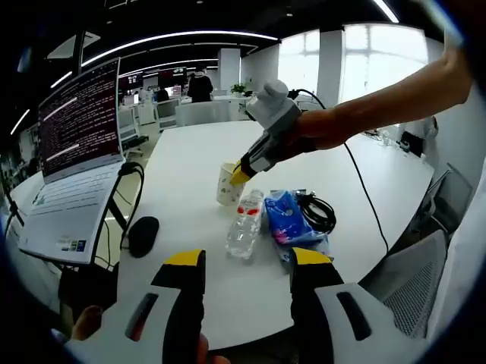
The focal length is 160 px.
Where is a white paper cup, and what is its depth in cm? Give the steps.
Location: (228, 195)
Opposite edges: (218, 183), (243, 186)
Apparent size = √((243 − 218)² + (186 − 183)²) = 25 px
Real size ≈ 5.4 cm
Distance from the camera = focal length × real size ÷ apparent size = 160 × 5.4 ÷ 25 = 34.6 cm
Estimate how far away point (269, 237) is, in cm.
31.0
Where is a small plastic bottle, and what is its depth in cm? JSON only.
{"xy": [244, 231], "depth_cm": 27.7}
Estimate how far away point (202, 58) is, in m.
4.563
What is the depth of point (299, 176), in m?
0.516
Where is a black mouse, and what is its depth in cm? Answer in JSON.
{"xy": [142, 234], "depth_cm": 26.3}
